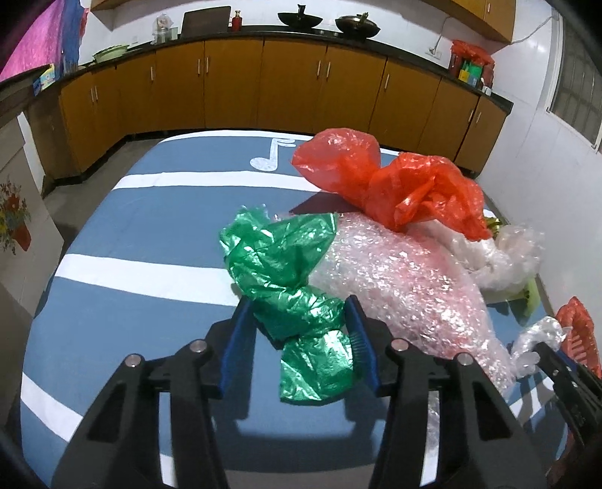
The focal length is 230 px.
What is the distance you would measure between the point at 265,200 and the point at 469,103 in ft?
6.070

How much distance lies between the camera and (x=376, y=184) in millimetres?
155

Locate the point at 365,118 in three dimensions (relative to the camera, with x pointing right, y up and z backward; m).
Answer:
(0.436, 0.856, -1.337)

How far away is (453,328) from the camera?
0.096 m

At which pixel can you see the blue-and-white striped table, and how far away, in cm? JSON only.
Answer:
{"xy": [132, 226], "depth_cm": 17.6}

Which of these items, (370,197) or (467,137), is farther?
(467,137)

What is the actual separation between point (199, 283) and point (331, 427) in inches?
4.94

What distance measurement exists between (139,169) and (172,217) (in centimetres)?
13.4

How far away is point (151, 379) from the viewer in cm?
5.7

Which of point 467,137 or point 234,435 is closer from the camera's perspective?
point 234,435

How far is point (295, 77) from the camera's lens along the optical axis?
1.143 meters

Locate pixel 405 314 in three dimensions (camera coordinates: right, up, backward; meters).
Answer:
(0.055, -0.036, -0.109)

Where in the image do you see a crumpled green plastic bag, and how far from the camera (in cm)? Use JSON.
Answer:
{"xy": [286, 263], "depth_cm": 11.5}

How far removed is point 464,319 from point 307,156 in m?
0.154

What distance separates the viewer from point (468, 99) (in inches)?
42.61

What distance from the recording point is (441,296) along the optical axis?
111 mm

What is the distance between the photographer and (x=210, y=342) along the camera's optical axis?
0.254 ft

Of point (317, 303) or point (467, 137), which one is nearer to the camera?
point (317, 303)

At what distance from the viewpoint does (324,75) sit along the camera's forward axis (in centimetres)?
112.6
